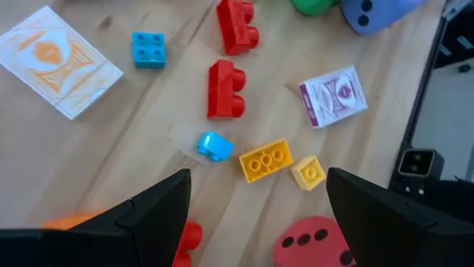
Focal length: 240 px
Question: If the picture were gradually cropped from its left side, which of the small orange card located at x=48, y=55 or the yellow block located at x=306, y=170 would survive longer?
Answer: the yellow block

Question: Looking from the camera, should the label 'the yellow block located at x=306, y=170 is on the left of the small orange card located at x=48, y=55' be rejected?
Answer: yes

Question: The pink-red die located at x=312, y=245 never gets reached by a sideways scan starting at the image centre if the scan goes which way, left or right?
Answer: left

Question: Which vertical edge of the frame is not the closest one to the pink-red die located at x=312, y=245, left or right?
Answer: left

